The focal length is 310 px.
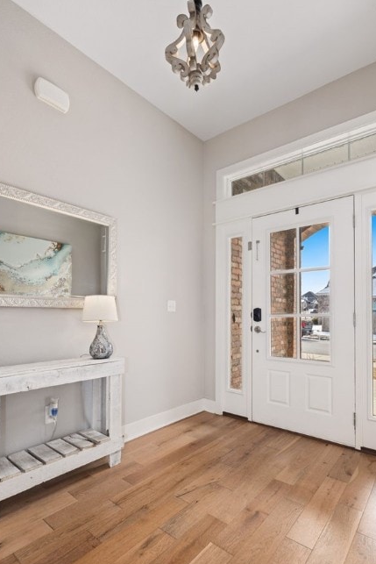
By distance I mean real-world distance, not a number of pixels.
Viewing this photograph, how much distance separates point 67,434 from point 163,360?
1131 millimetres

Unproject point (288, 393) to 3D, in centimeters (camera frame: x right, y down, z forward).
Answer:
(97, 108, 294)

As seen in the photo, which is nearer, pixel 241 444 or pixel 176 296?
pixel 241 444

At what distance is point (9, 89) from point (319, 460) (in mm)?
3487

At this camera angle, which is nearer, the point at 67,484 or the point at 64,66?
the point at 67,484

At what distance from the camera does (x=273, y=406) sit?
3041mm

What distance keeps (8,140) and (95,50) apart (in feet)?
3.73

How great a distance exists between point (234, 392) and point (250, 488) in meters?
1.42

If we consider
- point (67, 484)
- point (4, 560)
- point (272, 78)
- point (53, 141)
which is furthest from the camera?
point (272, 78)

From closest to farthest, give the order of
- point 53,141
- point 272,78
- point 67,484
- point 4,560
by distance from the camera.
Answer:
1. point 4,560
2. point 67,484
3. point 53,141
4. point 272,78

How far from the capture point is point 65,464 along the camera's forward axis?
1982 mm

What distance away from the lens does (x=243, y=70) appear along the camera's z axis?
9.18 feet

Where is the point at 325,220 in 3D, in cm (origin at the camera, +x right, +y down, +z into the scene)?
(126, -55, 282)

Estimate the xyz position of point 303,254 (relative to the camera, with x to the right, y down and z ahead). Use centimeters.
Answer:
(111, -26, 296)

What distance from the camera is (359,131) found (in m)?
2.72

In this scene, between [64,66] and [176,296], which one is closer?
[64,66]

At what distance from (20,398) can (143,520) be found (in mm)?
1106

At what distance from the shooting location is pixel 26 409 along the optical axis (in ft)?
7.00

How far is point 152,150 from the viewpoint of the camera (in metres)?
3.25

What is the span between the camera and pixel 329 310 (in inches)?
109

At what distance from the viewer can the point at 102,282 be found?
105 inches

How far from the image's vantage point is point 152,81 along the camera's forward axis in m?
2.95

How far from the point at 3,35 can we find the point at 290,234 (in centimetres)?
268
